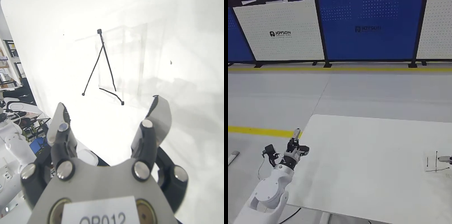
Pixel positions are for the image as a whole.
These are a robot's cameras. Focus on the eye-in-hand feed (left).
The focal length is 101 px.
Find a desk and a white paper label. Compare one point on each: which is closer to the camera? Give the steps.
Desk: pixel (185, 45), depth ≈ 10.7 cm
White paper label: pixel (98, 211), depth ≈ 4.3 cm
Depths: 4.3 < 10.7
Answer: white paper label
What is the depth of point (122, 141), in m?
0.23
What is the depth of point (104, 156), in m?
0.30
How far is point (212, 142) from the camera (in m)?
0.12
